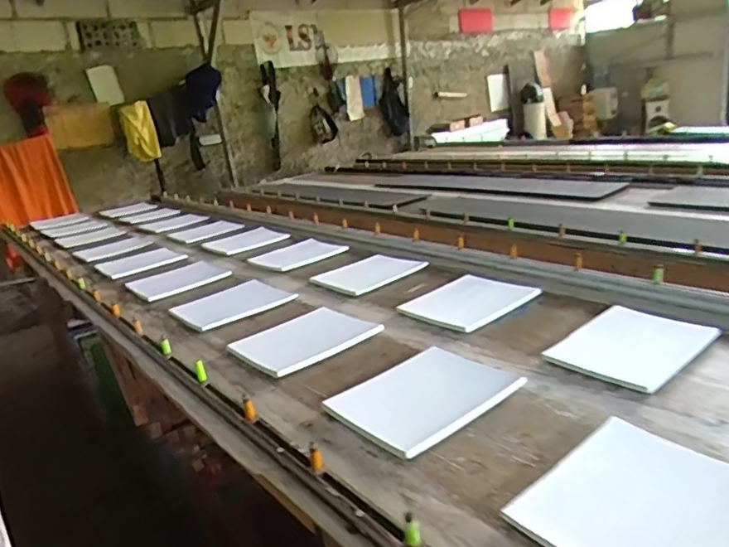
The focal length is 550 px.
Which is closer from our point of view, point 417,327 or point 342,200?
point 417,327

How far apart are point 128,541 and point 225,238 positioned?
1.178 m

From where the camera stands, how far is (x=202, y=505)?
1.530 metres

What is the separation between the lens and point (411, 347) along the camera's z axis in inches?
44.58

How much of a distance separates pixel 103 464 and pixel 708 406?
217.1 cm

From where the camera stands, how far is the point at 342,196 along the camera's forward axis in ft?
9.071

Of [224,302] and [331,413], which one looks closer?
[331,413]

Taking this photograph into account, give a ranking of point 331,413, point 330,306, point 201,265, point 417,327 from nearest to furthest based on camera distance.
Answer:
point 331,413
point 417,327
point 330,306
point 201,265

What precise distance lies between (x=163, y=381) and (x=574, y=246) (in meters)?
1.365

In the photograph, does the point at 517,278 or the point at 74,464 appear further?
the point at 74,464

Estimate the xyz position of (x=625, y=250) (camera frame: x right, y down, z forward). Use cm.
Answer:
(81.9, -7.1, 171.9)

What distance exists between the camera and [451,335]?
1.152 meters

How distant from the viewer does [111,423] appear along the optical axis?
7.497ft

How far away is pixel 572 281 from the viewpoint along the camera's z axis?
1343 mm

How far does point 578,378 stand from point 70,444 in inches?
85.47

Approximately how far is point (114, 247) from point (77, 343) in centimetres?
51.5

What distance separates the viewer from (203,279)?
1686 millimetres

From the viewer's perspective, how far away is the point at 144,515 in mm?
2027

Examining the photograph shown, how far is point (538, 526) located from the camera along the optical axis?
64.8 cm

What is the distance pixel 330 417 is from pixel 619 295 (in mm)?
767

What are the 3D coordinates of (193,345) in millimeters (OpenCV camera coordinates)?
(-398, 167, 1276)

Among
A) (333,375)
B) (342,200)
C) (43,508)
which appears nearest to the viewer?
(333,375)

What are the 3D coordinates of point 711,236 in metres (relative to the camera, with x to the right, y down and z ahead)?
(1.388, -0.148, 2.196)
